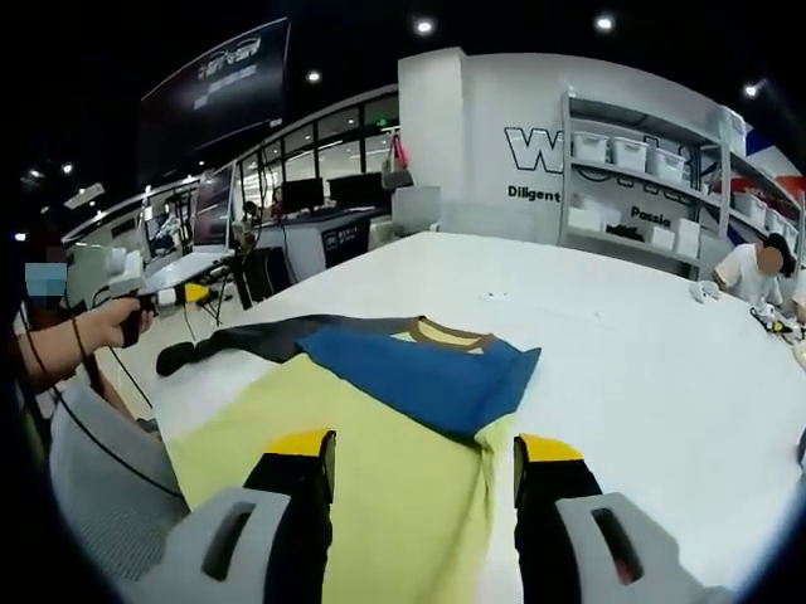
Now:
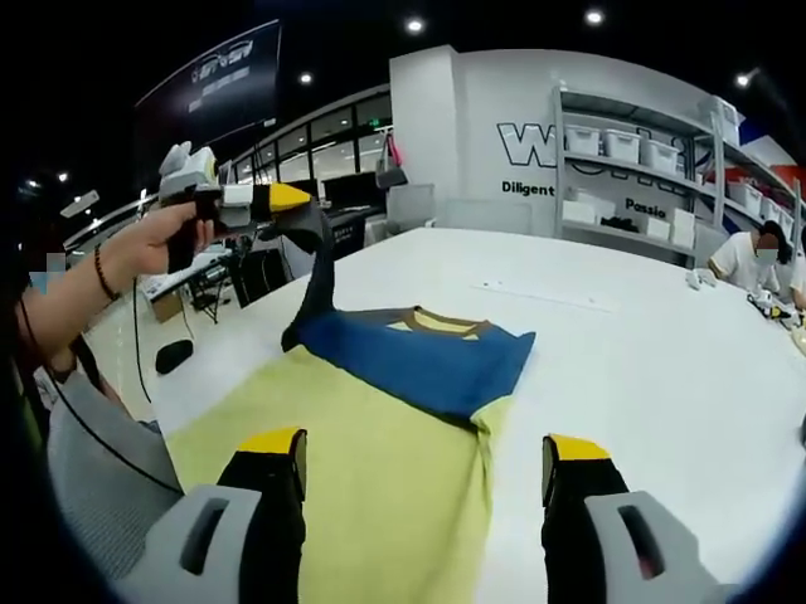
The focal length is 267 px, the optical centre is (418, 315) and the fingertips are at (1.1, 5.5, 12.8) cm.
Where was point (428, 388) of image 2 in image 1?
[432, 404]
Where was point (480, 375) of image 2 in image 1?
[484, 391]
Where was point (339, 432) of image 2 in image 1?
[342, 446]
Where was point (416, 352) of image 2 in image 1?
[420, 366]
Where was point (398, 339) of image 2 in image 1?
[402, 350]
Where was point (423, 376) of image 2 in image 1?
[427, 391]
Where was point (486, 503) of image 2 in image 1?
[487, 521]
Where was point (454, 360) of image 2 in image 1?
[458, 375]
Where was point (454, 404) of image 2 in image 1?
[458, 421]
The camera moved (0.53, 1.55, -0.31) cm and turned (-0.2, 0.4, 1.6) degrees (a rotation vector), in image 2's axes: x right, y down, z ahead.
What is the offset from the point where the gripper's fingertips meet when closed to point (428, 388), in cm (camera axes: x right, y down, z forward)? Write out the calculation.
Same point in image 1: (432, 404)
Lens distortion: small
Without the rotation = (432, 404) rotated by (0.2, -0.4, -1.6) degrees = (433, 403)
Parallax in y = 403 - 388 = 15 px
Pixels from centre = 403 - 315 = 88 px
Depth = (focal length * move down - pixels from centre * move ahead) / parallax = (267 * 1.55 - 88 * (-0.31)) / 15 = (413.85 - (-27.28)) / 15 = 441.13 / 15 = 29.4 cm
Right of the camera ~ 1.1 cm
Down from the camera ~ 8.3 cm
Offset = (right, down, depth) - fingertips = (1.1, 8.3, 29.4) - (1.1, 5.5, 12.8) = (0.0, 2.8, 16.6) cm
Would the fingertips close on that exact spot? no
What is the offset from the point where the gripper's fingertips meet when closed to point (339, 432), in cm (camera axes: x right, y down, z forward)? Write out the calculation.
Same point in image 1: (342, 446)
Lens distortion: too large to triangulate
Depth ~ 23.9 cm
Right of the camera ~ -7.9 cm
Down from the camera ~ 11.7 cm
Offset = (right, down, depth) - fingertips = (-7.9, 11.7, 23.9) - (1.1, 5.5, 12.8) = (-9.0, 6.2, 11.1) cm
Would the fingertips close on that exact spot? no
